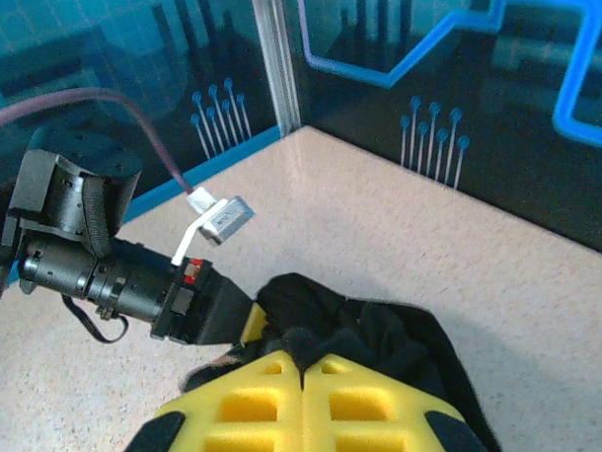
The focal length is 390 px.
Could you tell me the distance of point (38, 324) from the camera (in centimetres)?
54.4

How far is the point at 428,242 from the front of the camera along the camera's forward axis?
55.4cm

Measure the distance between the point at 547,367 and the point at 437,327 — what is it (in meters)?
0.142

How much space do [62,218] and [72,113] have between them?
0.470 m

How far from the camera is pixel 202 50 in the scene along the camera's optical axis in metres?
0.721

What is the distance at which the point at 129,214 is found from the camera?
72.2 centimetres

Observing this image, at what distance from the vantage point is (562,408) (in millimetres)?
371

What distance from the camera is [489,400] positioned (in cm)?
38.5

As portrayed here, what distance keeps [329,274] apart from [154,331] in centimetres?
29.9

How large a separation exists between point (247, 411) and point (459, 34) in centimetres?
55.9

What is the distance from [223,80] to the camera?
0.775 m

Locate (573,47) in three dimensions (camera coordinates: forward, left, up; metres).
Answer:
(0.412, -0.292, 0.191)

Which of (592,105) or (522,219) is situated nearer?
(592,105)

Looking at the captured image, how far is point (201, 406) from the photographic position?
6.5 cm

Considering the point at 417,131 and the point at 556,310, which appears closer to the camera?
the point at 556,310

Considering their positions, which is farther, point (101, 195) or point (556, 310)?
point (556, 310)

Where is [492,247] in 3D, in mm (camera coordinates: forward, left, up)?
(531, -264, -29)
